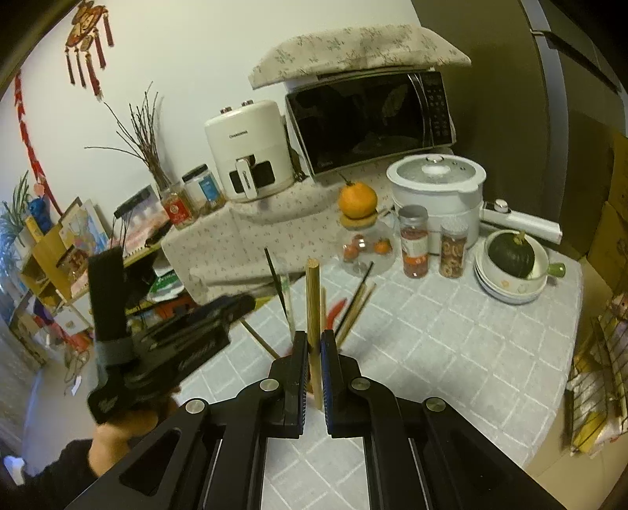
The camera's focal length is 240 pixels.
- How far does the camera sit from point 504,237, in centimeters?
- 34.5 centimetres
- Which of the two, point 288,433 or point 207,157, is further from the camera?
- point 207,157
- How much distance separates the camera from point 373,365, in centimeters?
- 37.9 centimetres
